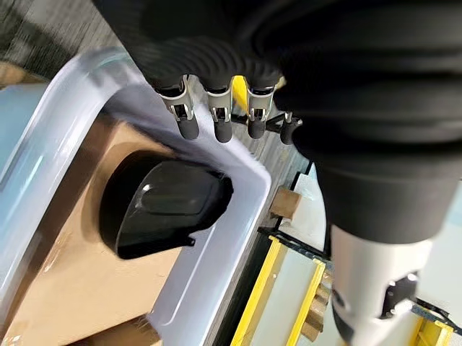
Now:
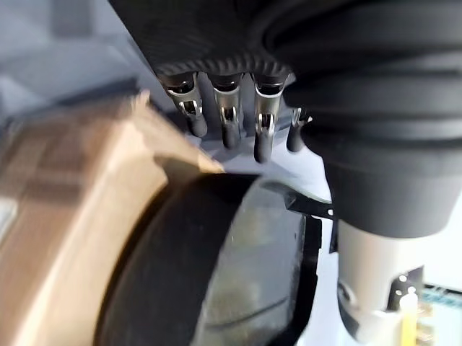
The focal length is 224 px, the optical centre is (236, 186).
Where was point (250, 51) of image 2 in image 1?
on the gripper
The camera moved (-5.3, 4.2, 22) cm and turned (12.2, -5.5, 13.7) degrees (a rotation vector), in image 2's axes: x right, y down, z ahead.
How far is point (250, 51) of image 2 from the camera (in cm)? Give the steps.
Same point in image 1: it moves with the camera, so can't triangulate
Estimated depth ≈ 6.8 cm
